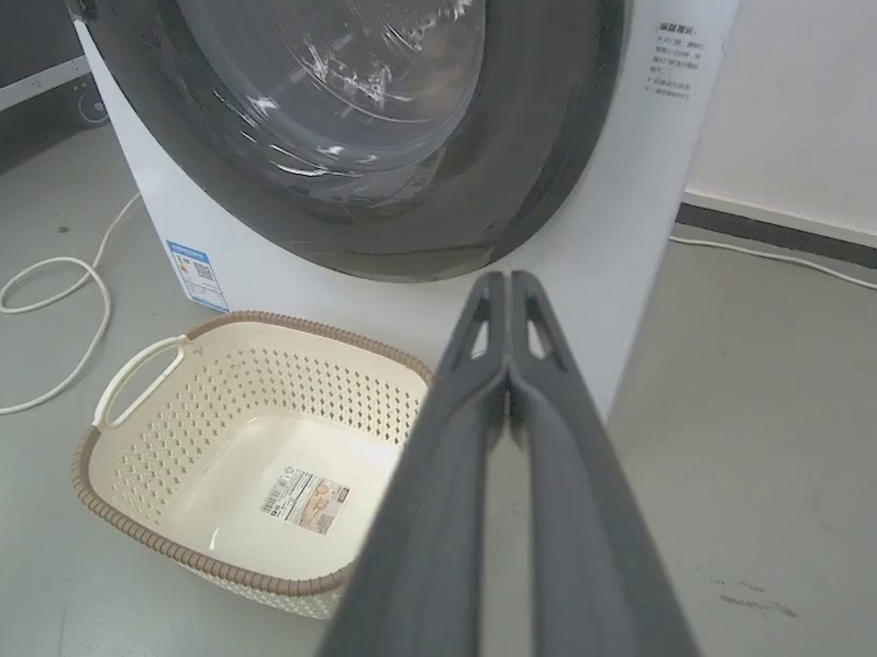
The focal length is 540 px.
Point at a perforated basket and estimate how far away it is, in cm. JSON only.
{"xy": [235, 471], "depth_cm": 60.3}
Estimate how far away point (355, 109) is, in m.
0.51
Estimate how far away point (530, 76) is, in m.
0.35
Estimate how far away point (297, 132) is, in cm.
52.5
